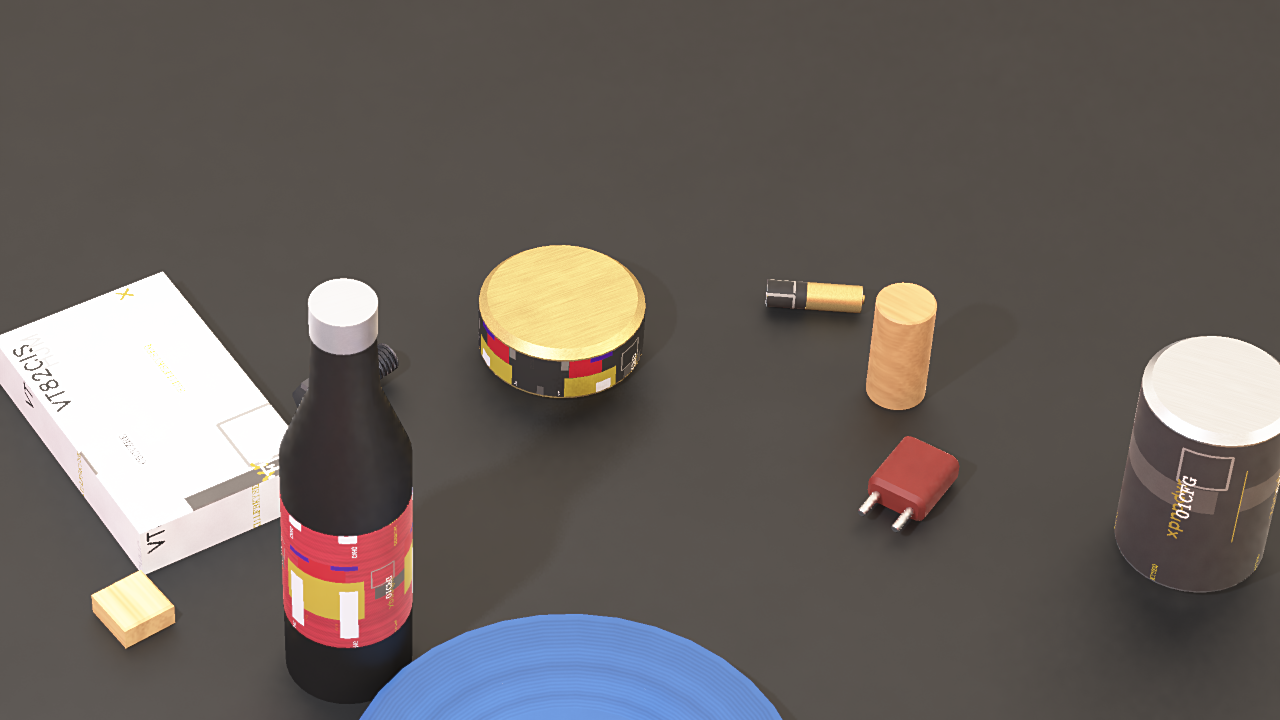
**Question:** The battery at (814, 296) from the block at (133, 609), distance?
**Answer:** As the crow flies, the battery at (814, 296) to the block at (133, 609) is 40 cm.

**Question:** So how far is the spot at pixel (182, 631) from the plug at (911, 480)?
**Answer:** Straight-line distance, the spot at pixel (182, 631) to the plug at (911, 480): 37 cm.

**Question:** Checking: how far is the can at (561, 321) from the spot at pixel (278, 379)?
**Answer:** The can at (561, 321) and the spot at pixel (278, 379) sit about 15 cm from each other.

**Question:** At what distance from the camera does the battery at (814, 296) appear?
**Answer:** From the viewpoint of this photo, the battery at (814, 296) is 196 cm away.

